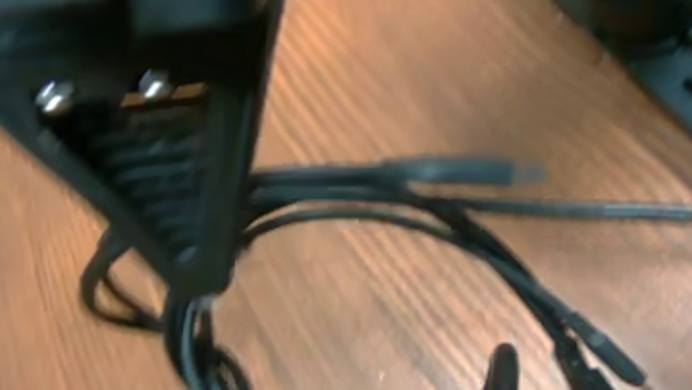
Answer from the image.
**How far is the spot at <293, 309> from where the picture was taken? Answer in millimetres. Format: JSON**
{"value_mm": 433}

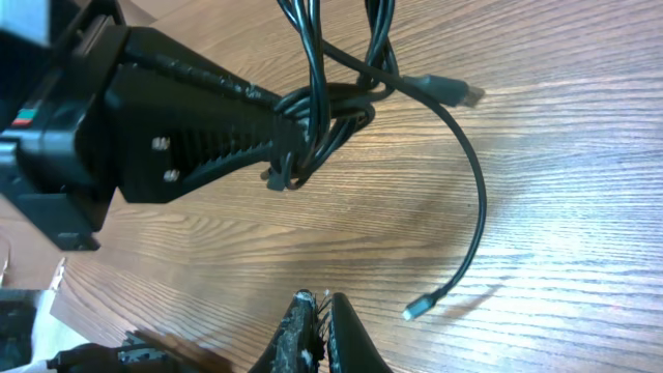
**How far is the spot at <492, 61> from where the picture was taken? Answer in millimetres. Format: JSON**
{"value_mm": 355}

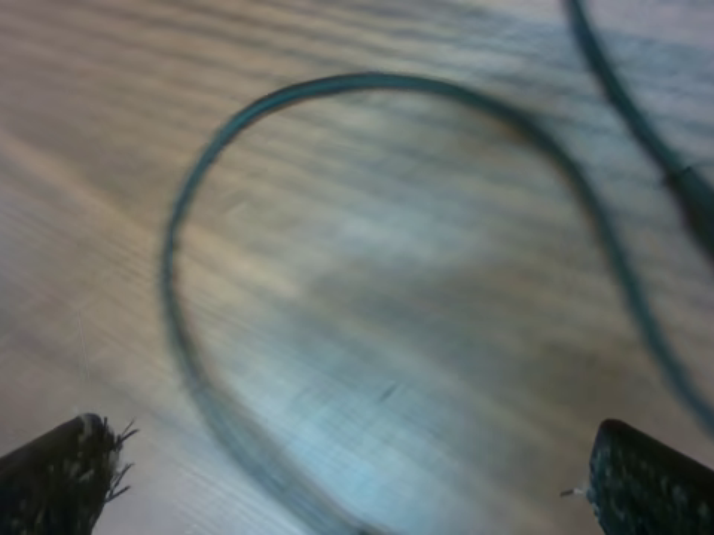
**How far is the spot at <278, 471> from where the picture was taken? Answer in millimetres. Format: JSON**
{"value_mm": 180}

